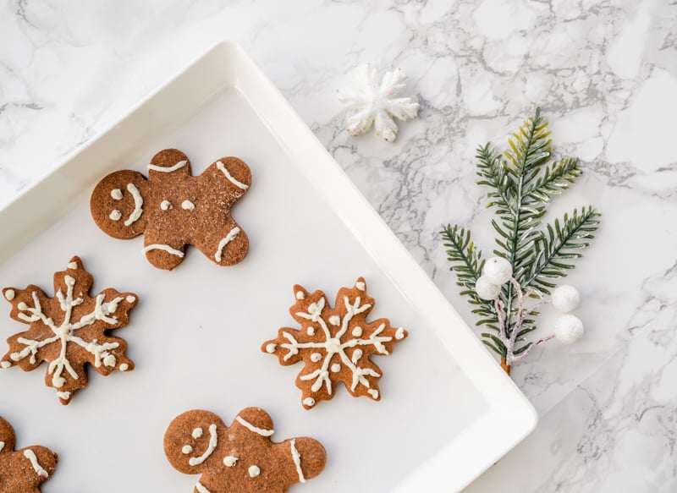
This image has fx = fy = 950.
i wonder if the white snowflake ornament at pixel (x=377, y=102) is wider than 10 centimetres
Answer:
no
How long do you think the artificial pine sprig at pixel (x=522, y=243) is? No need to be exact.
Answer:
I'd put the artificial pine sprig at pixel (x=522, y=243) at 15 centimetres.
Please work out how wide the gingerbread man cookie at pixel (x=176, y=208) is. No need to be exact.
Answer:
7 centimetres or so.
